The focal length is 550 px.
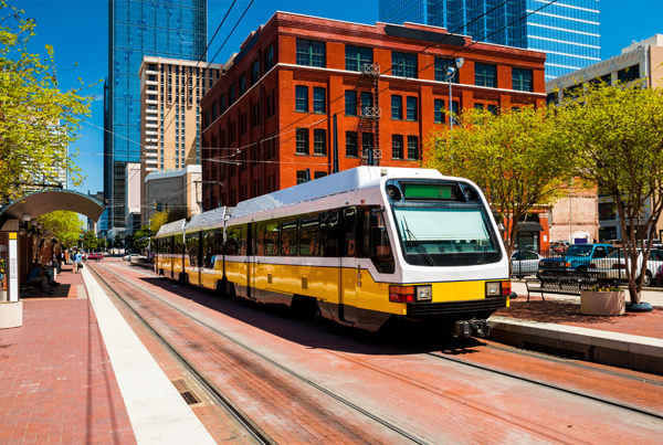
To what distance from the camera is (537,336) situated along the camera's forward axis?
33.7 feet

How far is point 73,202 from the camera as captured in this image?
2117cm

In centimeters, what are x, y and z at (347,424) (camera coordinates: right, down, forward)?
(17, 217, 592)

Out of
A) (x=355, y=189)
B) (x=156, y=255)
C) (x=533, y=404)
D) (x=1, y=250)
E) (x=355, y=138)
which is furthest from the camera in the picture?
(x=355, y=138)

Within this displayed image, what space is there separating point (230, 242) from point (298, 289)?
6656 millimetres

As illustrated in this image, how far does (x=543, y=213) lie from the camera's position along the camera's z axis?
165ft

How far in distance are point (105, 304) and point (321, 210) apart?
10.9m

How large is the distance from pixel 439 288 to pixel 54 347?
7.29 m

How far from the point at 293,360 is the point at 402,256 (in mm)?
2531

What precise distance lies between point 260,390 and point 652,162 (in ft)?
32.9

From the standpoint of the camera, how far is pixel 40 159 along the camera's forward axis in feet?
35.7

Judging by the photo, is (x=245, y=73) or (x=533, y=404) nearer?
(x=533, y=404)

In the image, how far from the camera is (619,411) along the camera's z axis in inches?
248

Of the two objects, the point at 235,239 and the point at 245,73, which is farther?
the point at 245,73

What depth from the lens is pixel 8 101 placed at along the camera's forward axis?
10.9 m

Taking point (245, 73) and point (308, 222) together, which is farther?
point (245, 73)

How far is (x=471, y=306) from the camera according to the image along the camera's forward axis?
376 inches

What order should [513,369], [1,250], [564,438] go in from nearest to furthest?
[564,438], [513,369], [1,250]

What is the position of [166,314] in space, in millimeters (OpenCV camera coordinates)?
(-4841, 2688, 16141)

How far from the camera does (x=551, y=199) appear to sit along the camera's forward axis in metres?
20.1

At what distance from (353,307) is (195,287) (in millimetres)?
18976

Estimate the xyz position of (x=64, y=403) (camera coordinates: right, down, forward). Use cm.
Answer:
(-325, 221, 671)

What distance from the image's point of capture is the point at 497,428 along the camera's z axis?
570cm
